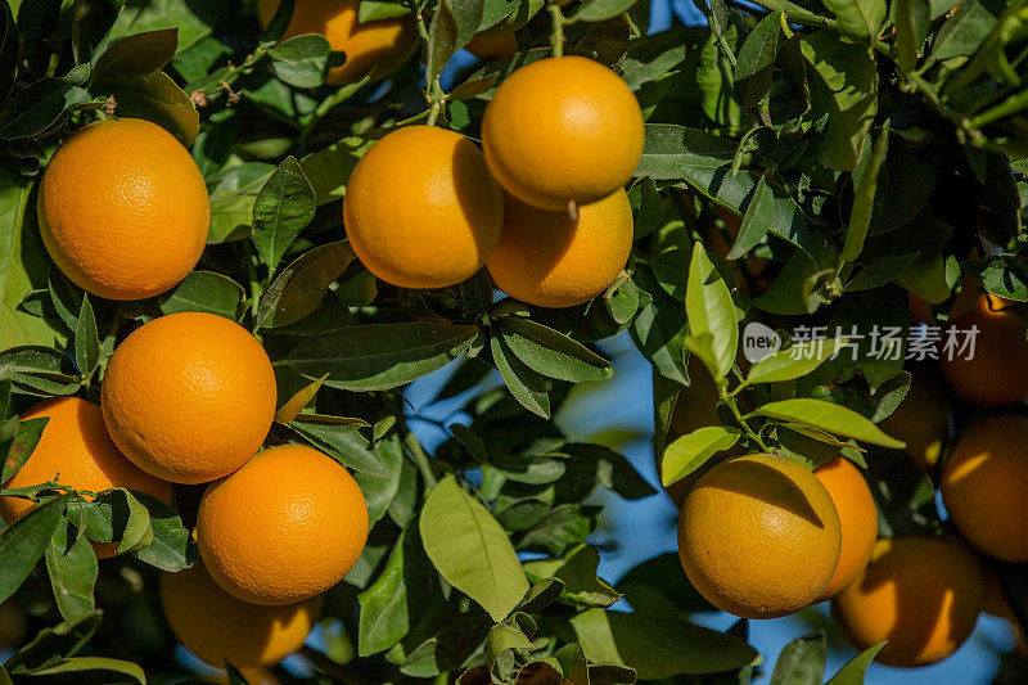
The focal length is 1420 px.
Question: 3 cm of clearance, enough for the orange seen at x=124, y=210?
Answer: no

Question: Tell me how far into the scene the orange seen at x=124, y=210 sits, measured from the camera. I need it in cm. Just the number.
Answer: 58

